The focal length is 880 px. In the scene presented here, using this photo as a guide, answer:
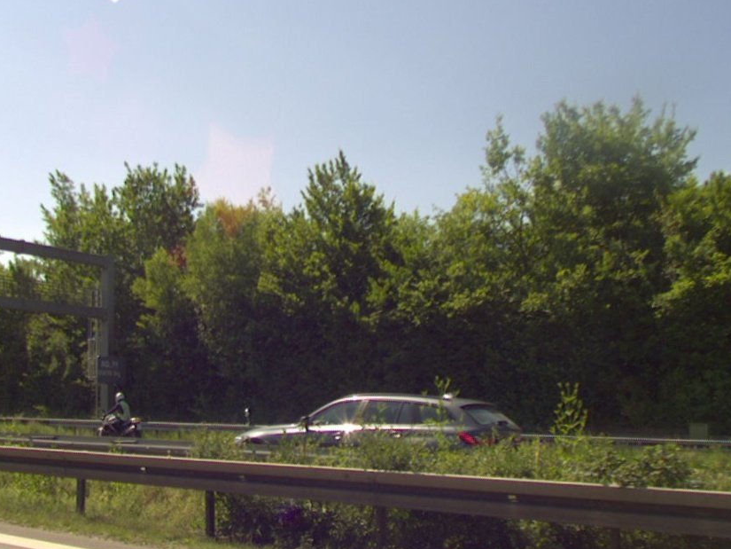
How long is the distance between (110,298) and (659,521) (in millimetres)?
37529

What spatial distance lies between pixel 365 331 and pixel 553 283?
707 centimetres

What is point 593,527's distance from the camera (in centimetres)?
660

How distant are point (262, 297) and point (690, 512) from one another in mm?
30271

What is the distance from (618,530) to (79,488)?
6064mm

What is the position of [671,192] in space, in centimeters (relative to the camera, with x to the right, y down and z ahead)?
(1022, -259, 3275)

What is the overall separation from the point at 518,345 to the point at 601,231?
468cm

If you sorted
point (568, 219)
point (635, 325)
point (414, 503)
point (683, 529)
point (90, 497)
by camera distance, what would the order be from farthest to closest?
point (568, 219) → point (635, 325) → point (90, 497) → point (414, 503) → point (683, 529)

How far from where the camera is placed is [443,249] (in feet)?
113

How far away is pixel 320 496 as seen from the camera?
7.71m

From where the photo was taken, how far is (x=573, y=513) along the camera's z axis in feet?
21.8

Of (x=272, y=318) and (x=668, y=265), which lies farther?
(x=272, y=318)

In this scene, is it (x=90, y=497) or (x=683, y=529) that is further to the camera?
(x=90, y=497)

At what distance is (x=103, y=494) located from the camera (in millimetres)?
10691

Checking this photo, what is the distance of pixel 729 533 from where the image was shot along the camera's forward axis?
6178 millimetres

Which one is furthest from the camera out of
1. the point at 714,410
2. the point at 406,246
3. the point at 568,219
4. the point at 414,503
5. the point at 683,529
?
the point at 406,246

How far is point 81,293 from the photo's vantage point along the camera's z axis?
4775 centimetres

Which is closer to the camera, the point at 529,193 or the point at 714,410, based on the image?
the point at 714,410

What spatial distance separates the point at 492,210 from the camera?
32.9 meters

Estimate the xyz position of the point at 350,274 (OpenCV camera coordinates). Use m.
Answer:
(-0.66, 0.03, 34.96)

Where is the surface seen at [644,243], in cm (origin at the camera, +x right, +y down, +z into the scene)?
(880, -87, 3057)

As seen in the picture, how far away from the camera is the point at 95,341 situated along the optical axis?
41.6m

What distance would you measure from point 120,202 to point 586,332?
26667 mm
